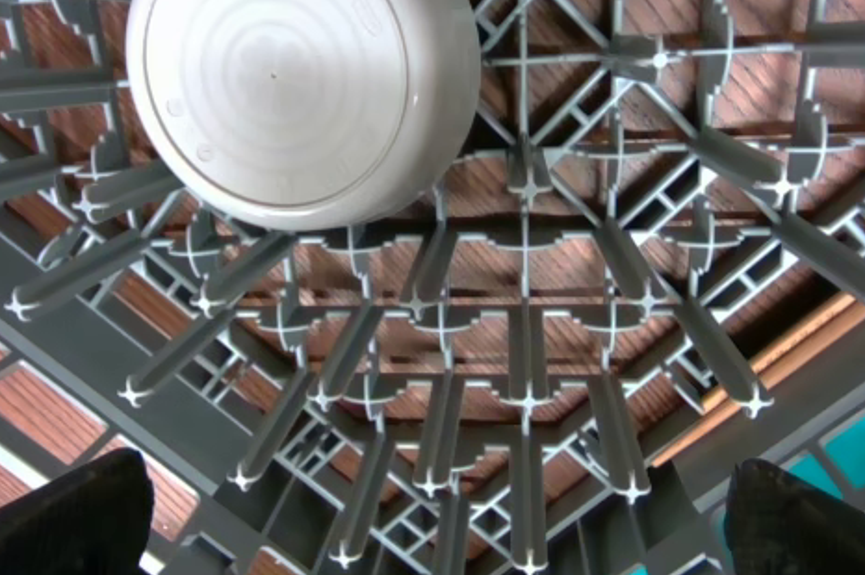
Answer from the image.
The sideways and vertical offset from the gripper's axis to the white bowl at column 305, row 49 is 39 millimeters to the left and 53 millimeters up.
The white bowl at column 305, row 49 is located 131 millimeters from the end effector's fingertips.
